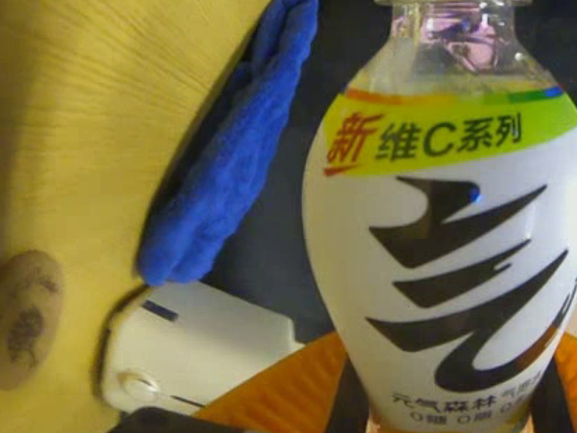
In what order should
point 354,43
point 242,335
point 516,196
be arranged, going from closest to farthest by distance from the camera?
point 516,196 < point 242,335 < point 354,43

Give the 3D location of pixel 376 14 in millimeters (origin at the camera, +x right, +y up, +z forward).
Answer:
(121, 353, 625)

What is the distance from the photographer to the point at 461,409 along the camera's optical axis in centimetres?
9.2

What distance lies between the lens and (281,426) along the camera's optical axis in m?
0.097

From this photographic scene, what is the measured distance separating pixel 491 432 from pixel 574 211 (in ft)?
0.238

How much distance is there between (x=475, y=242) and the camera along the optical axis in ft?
0.229

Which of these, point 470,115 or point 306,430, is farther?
point 306,430

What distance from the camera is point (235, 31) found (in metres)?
0.421

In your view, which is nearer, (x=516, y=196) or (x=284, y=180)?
(x=516, y=196)

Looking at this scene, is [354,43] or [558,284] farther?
[354,43]

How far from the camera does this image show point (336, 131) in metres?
0.082

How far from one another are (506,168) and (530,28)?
73.2 cm

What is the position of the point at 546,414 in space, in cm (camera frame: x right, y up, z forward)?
(5.2, -5.5, 8.3)

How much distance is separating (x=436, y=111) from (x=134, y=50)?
0.867 feet

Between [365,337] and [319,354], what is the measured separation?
38 mm

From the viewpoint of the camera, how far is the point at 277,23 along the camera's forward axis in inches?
16.89

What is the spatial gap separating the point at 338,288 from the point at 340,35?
0.640 meters

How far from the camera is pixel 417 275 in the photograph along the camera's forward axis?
0.076m

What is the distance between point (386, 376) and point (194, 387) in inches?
12.00

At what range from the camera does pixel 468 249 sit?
7.1cm

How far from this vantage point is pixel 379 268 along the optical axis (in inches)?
3.14

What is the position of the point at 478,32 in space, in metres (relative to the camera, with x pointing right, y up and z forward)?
(0.036, 0.041, 0.075)

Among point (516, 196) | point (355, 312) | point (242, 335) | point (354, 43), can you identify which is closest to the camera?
point (516, 196)
